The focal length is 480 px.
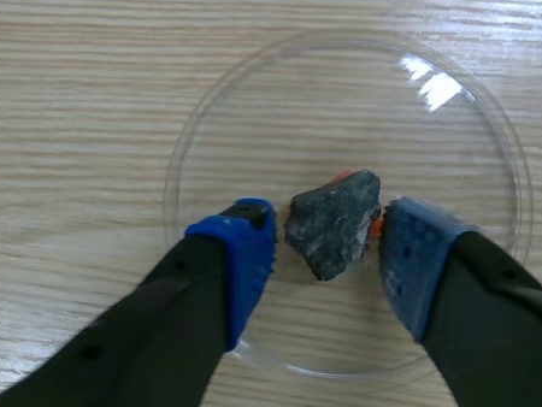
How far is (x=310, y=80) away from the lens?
0.420 feet

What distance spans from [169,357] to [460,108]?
94 mm

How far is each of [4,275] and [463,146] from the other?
13.6 cm

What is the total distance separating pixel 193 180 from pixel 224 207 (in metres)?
0.012

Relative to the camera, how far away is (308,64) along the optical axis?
128 millimetres

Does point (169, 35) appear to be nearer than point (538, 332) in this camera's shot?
No

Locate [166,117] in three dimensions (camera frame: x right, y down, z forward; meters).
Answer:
(-0.029, -0.024, 0.133)

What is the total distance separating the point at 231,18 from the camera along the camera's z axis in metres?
0.129

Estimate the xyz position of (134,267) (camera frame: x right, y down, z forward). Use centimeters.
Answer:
(-3.9, 1.9, 13.6)

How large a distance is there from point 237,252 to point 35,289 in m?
0.070

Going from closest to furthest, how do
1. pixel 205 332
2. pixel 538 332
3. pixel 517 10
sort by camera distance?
pixel 538 332 → pixel 205 332 → pixel 517 10

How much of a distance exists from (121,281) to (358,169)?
0.075 m

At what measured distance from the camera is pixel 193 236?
0.366 ft

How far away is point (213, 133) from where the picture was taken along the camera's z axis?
0.132m

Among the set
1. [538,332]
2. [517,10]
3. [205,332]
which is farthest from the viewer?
[517,10]

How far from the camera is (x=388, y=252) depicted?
13.4 cm

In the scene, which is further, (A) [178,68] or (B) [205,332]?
(A) [178,68]

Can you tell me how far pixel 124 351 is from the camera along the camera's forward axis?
0.073m

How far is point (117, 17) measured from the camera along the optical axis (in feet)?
0.435

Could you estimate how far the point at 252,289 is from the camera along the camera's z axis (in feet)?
0.421

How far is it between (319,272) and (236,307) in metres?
0.032

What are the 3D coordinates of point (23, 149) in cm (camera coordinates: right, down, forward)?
(-7.2, -1.6, 13.8)

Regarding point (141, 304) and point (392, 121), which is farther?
point (392, 121)
